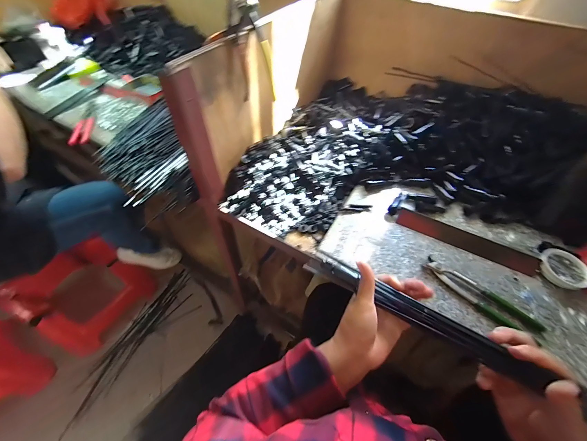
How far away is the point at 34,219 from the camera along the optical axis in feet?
2.381

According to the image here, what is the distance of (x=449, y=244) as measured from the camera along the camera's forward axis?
1.700 feet

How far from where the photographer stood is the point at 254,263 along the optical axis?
0.884 meters

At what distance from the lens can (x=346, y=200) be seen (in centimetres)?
58.4

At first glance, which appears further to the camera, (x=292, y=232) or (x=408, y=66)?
(x=408, y=66)

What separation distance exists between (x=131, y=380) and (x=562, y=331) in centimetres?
137.3

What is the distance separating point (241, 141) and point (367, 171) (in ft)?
0.975

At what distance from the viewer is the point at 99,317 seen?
1071 mm

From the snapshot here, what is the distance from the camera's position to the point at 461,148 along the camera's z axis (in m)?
0.627

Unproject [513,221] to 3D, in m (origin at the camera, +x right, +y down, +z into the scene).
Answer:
(0.481, 0.003, 0.557)

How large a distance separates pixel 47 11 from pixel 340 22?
127.1 centimetres

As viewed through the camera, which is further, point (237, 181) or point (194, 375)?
point (194, 375)

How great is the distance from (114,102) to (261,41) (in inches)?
23.08

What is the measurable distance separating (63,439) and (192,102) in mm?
1311

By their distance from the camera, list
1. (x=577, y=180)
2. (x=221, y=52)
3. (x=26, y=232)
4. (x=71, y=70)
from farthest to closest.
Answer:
(x=71, y=70) > (x=26, y=232) > (x=577, y=180) > (x=221, y=52)

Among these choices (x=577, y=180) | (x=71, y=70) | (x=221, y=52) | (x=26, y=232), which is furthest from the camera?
(x=71, y=70)

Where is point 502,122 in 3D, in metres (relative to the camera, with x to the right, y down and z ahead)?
(0.485, -0.227, 0.593)

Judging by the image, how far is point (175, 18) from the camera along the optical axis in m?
1.051

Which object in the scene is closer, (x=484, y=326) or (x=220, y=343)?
(x=484, y=326)

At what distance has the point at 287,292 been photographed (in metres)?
1.070

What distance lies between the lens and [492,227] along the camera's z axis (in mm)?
554

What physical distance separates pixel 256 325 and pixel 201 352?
1.083ft

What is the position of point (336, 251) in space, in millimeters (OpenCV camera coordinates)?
(84, 61, 495)
